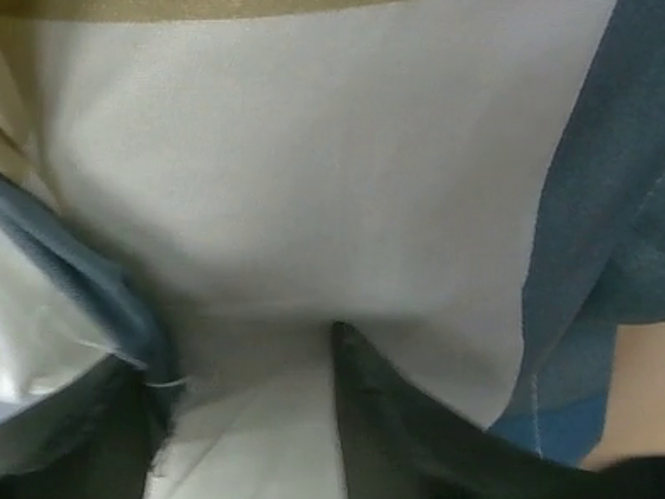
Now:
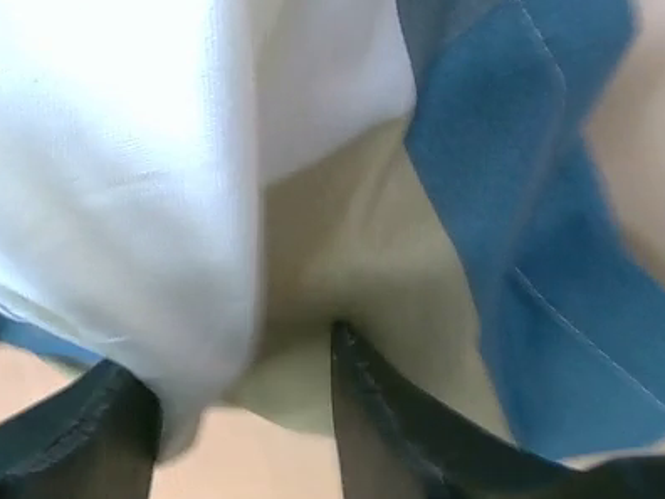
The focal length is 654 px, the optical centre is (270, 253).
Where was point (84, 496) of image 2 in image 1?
on the gripper
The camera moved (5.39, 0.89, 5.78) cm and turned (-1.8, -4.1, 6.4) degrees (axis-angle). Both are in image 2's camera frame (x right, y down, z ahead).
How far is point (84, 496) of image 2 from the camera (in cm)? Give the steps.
Match in image 1: it moves with the camera, so can't triangulate
Estimated depth ≈ 8.4 cm
